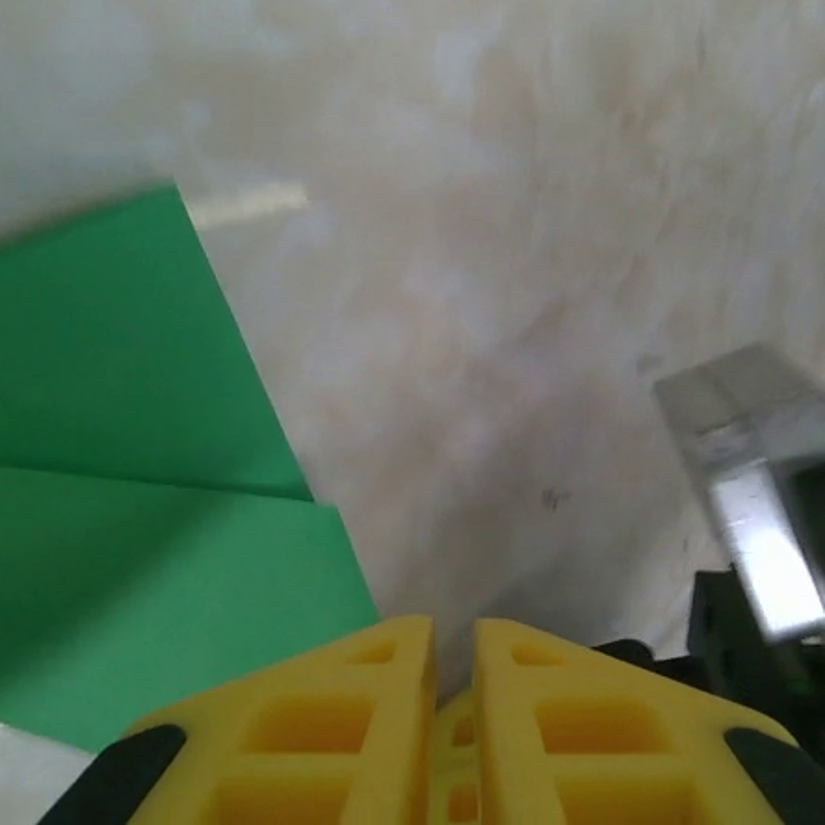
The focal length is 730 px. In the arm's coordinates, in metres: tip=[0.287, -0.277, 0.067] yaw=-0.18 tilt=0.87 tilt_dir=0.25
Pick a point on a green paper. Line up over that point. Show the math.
Green paper: at (80, 350)
Where the gripper would land: (247, 554)
Error right in the image ≈ -0.026 m
Error up in the image ≈ 0.038 m
Image right, in the arm's axes = (cos(yaw), sin(yaw)) = (cos(-0.18), sin(-0.18)) = (0.984, -0.179)
Image up, in the arm's axes = (-sin(yaw), cos(yaw)) = (0.179, 0.984)
Move = error right × image right + error up × image up = -0.026 × (0.984, -0.179) + 0.038 × (0.179, 0.984) = (-0.019, 0.042) m
Goal = tip + move = (0.287, -0.277) + (-0.019, 0.042) = (0.268, -0.235) m
Length of the move = √((-0.019)² + 0.042²) = 0.046 m
Already lined up (within 0.02 m)? 0.046 ≥ 0.02, so no
